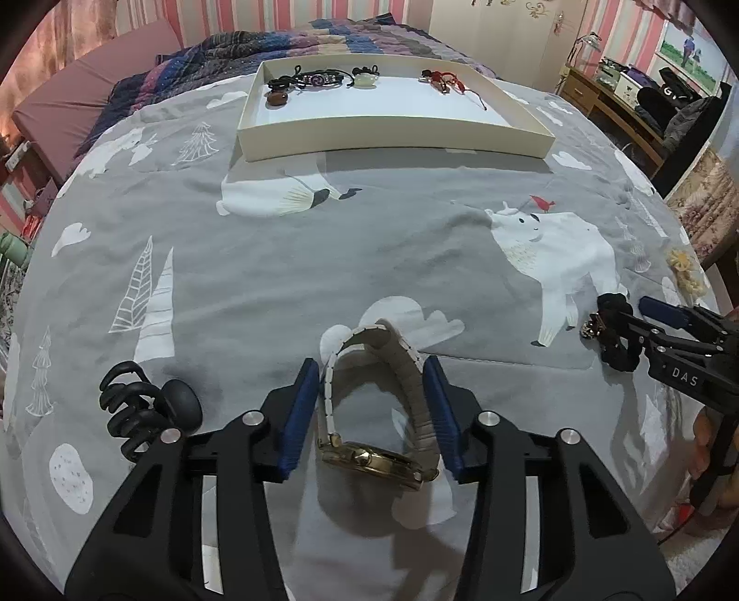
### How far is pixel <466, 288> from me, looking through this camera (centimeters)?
The depth is 17.0 centimeters.

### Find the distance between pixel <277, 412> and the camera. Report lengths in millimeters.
About 79 millimeters.

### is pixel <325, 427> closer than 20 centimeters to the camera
Yes.

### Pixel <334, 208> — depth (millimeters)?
Maybe 191 millimeters.

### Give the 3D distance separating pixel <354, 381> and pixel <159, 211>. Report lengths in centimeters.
Best guess: 20.5 centimeters.

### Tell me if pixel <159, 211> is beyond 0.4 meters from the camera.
No.

